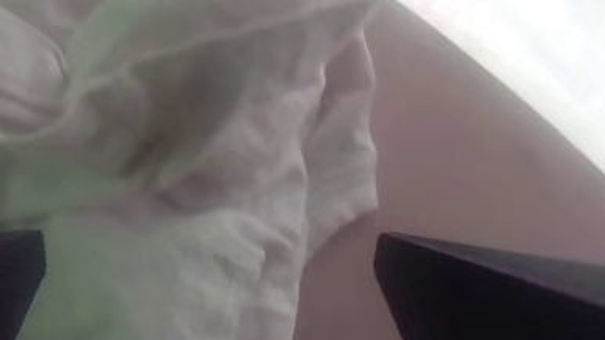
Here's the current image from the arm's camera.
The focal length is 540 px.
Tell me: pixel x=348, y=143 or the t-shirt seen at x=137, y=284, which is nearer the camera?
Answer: Should be the t-shirt seen at x=137, y=284.
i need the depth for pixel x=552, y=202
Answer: About 358 mm from the camera.
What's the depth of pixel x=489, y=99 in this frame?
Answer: That's 375 mm.
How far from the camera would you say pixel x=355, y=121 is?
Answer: Roughly 324 mm.
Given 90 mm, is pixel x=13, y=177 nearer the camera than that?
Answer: Nope.
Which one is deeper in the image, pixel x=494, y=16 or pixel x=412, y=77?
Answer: I think pixel x=494, y=16.
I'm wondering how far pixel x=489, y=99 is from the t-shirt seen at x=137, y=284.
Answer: Roughly 289 mm.
